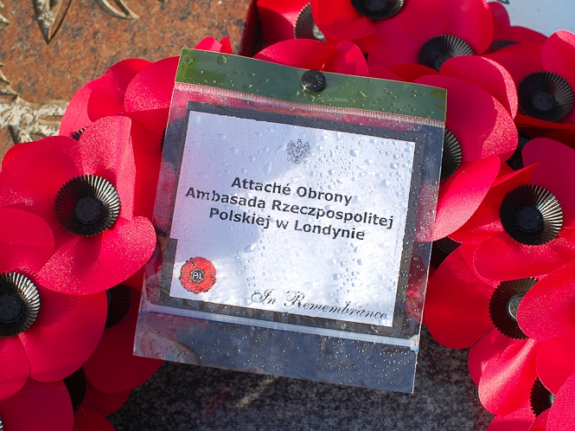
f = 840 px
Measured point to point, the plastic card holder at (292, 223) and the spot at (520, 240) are eleven centimetres apart.
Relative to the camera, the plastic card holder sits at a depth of thirty-eight centimetres.
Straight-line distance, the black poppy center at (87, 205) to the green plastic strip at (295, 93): eleven centimetres.
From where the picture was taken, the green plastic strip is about thirty-nine centimetres away.
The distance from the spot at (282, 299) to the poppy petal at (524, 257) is eleven centimetres.
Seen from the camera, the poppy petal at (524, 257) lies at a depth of thirty-nine centimetres.
